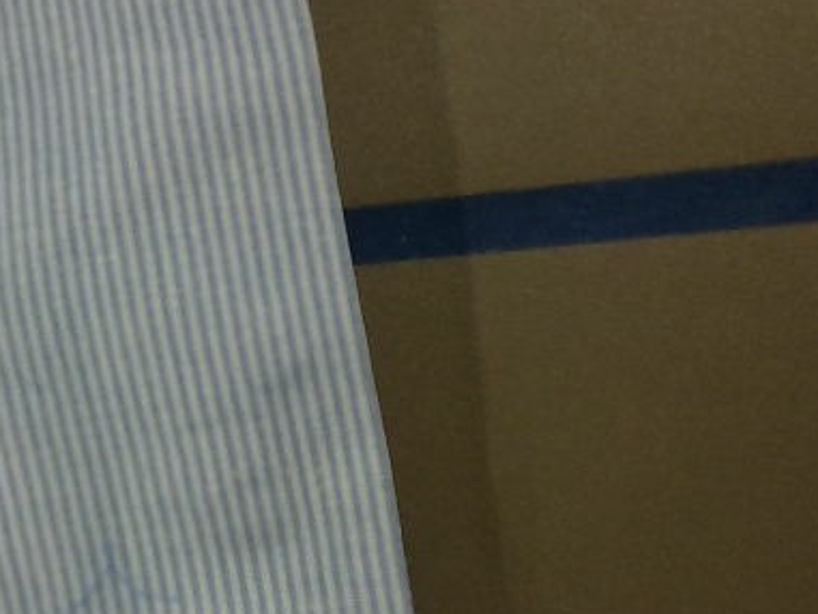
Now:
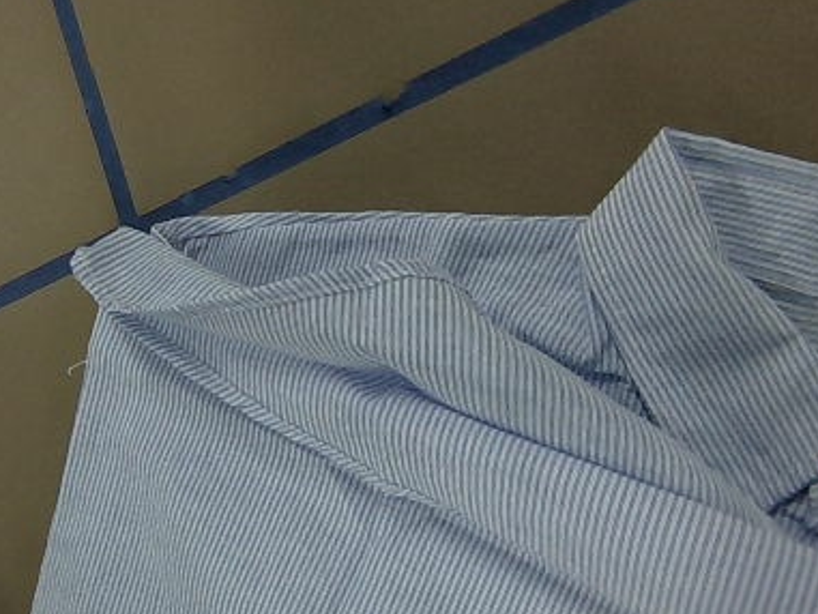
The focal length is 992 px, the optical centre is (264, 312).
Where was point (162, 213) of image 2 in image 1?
out of view
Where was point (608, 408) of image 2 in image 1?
out of view
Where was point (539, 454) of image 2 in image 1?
out of view
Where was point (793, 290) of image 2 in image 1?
out of view
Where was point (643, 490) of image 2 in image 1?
out of view
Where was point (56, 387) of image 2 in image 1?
out of view
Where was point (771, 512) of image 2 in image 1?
out of view
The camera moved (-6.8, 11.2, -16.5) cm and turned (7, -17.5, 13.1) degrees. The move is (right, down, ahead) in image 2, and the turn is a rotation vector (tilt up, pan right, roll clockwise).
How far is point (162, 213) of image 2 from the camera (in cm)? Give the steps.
In image 1: out of view, so can't triangulate
Estimated depth ≈ 42.2 cm
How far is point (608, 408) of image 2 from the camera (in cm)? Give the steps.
In image 1: out of view, so can't triangulate
Estimated depth ≈ 29.6 cm
